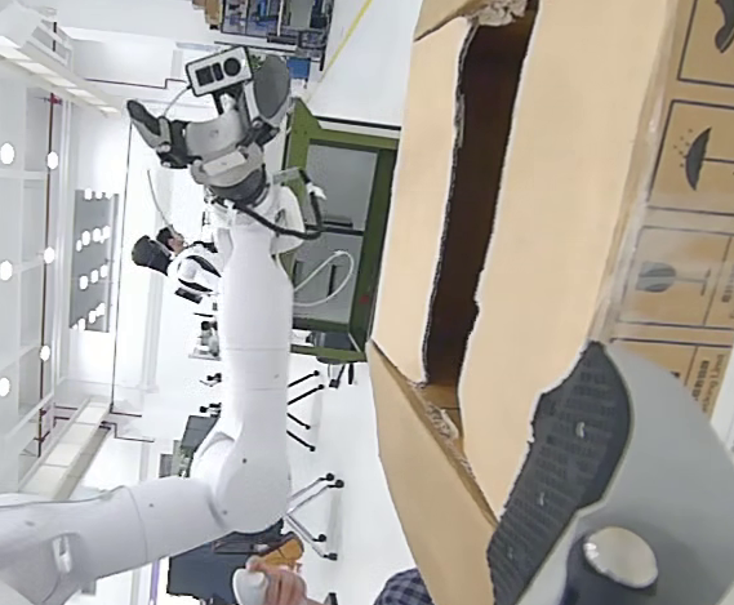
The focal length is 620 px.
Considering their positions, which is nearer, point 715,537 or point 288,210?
point 715,537

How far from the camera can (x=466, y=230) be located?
0.403m

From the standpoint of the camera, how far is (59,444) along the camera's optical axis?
623.9 cm

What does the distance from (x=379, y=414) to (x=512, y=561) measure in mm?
424

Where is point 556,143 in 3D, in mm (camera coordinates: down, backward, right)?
(-64, -268, 74)

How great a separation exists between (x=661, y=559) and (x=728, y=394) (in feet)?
0.601

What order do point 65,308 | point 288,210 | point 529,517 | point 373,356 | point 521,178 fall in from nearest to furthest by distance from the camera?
point 529,517 → point 521,178 → point 373,356 → point 288,210 → point 65,308

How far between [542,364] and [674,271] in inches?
2.35

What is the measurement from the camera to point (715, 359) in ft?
0.762

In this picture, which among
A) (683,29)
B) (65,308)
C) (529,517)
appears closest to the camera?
(529,517)

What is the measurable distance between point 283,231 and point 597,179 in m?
0.470

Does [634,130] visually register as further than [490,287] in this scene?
No

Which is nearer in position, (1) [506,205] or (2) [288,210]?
(1) [506,205]

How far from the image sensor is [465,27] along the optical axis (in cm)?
37.1

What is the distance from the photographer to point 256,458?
693mm

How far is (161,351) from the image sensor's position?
6.420m

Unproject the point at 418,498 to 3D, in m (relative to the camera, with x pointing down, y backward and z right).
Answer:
(0.127, -0.399, 0.030)

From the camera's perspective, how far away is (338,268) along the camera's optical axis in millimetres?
2077

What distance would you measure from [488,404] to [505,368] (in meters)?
0.025

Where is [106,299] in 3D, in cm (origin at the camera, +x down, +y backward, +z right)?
(-3.1, -664.3, -298.0)

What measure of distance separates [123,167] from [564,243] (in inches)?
282.95

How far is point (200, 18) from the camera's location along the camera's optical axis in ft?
18.781

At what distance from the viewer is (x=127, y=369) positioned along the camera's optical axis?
252.51 inches
